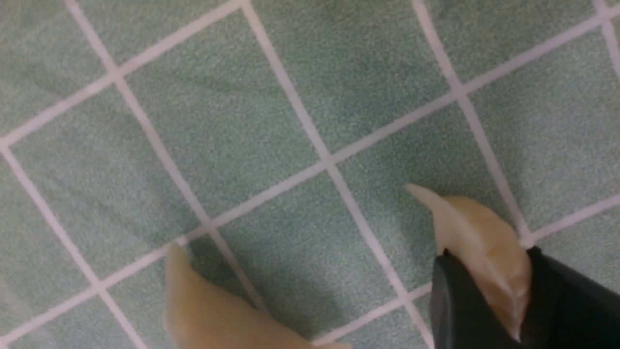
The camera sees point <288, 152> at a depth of 12.7 cm.
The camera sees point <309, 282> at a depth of 13.6 cm.
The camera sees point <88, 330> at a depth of 13.9 cm.
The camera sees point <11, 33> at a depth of 12.0 cm.
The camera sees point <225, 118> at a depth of 12.5 cm.
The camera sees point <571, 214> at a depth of 13.1 cm.
